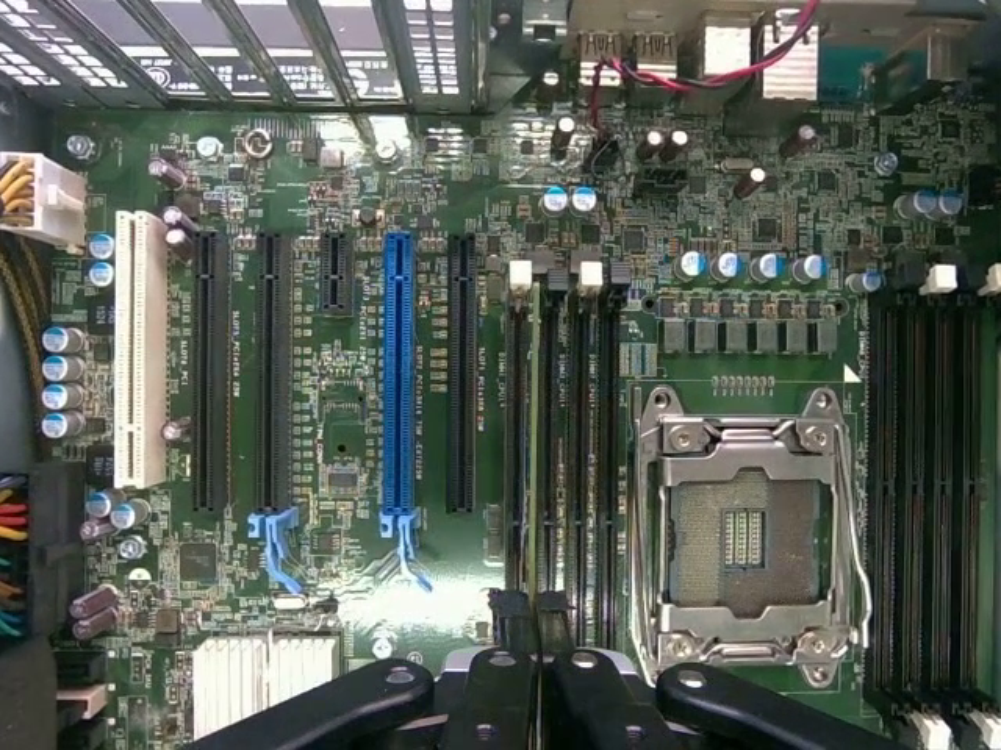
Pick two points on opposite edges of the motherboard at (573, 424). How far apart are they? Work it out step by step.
True span ≈ 26.8 cm
Opposite edges: (67, 431), (870, 420)
Span in the image = √((870 − 67)² + (431 − 420)²) = 803 px
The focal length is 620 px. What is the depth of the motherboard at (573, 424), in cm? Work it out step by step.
Distance from the camera = focal length × true span ÷ span in the image = 620 × 26.8 ÷ 803 = 20.7 cm
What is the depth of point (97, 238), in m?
0.194
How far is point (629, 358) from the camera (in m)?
0.208
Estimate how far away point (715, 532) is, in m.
0.207
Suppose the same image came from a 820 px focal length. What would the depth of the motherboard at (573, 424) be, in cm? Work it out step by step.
Distance from the camera = focal length × true span ÷ span in the image = 820 × 26.8 ÷ 803 = 27.4 cm
